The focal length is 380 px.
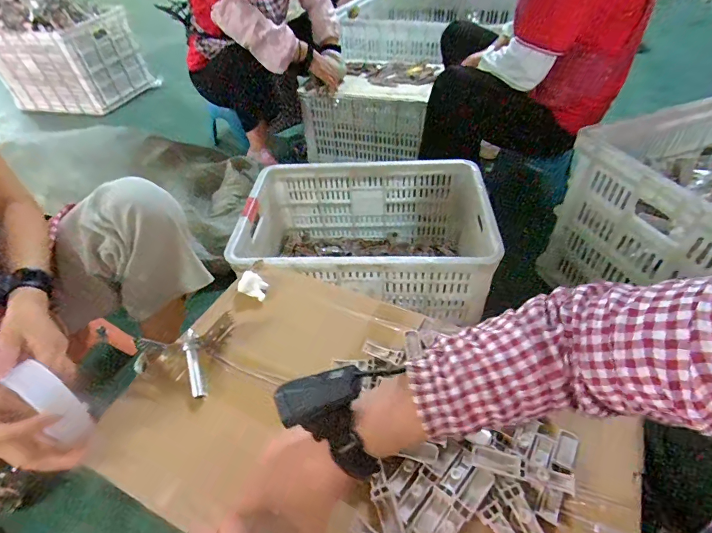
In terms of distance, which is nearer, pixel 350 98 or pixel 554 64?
pixel 554 64

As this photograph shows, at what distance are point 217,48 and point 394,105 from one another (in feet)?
1.972

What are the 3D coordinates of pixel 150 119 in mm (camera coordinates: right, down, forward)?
(-1090, -781, 2018)

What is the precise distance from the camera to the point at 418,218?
0.985 meters

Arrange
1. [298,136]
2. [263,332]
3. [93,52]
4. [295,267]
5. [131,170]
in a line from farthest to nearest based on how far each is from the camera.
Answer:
[93,52]
[298,136]
[131,170]
[295,267]
[263,332]

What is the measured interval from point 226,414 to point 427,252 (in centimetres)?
69.7

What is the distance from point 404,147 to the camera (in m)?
1.235

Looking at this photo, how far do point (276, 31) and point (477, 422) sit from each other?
1.085 meters

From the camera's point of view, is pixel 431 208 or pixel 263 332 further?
pixel 431 208

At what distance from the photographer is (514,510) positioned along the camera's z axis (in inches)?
14.55

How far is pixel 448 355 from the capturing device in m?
0.316

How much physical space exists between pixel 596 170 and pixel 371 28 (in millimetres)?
953

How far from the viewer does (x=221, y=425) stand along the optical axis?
0.471 meters

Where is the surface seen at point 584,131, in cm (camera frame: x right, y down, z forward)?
(45.9, -27.1, 76.3)

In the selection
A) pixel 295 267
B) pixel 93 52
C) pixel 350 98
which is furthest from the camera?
pixel 93 52

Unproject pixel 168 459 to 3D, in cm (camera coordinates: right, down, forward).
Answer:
(-21.5, 22.1, 43.5)

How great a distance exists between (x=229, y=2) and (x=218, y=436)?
107.1 cm

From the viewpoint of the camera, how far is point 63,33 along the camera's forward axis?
1634mm

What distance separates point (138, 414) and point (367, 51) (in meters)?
1.447

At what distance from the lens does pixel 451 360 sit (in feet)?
1.021

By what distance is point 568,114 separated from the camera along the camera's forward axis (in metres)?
0.945

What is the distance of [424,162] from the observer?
0.890 metres

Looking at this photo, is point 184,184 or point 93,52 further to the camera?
point 93,52
